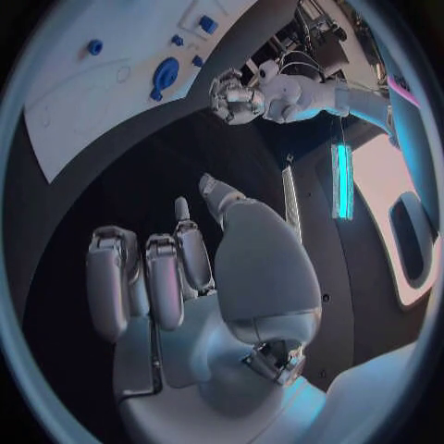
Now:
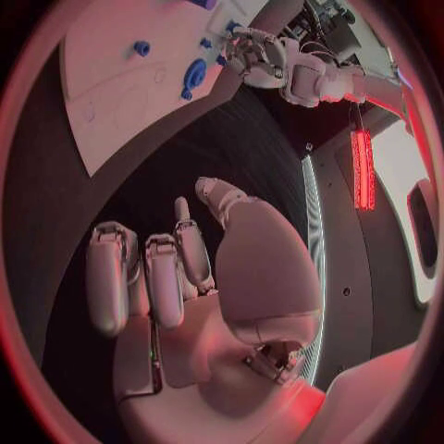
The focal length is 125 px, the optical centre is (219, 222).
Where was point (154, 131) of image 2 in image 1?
[121, 134]
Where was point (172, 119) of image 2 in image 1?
[142, 122]
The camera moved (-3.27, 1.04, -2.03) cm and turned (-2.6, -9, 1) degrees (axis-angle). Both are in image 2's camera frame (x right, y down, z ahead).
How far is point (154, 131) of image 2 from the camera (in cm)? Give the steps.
Same point in image 1: (121, 134)
Lens distortion: too large to triangulate
Depth ≈ 24.4 cm
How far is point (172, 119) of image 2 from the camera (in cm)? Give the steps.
Same point in image 1: (142, 122)
Lens distortion: too large to triangulate
Depth ≈ 27.8 cm
